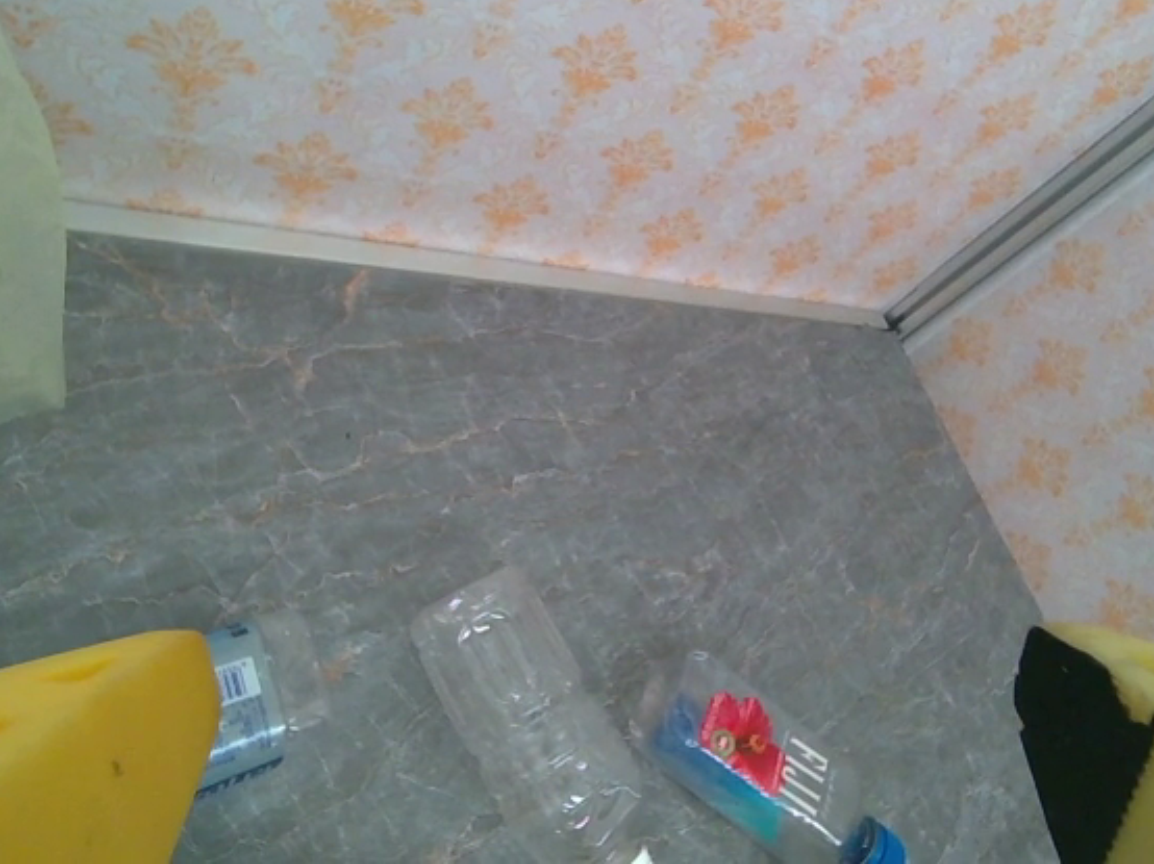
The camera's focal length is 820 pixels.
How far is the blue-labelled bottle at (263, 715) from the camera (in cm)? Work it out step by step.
Physical size ≈ 6.0 cm
Edges: (260, 775), (270, 613)
Apparent size = √((270 − 260)² + (775 − 613)²) = 162 px
Depth = focal length × physical size / apparent size = 820 × 6.0 / 162 = 30.4 cm
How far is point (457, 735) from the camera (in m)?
0.396
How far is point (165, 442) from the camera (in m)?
0.402
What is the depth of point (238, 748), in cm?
30.1
